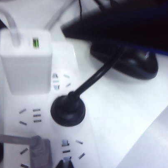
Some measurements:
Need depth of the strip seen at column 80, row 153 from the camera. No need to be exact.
I'd say 0.19 meters.

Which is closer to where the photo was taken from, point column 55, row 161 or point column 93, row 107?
Point column 55, row 161, by the look of it.

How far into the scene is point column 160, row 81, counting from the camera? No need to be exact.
Somewhere near 0.30 meters.

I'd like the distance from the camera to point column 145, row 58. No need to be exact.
I'd say 0.27 meters.

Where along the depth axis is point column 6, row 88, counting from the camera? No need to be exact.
Depth: 0.22 meters.

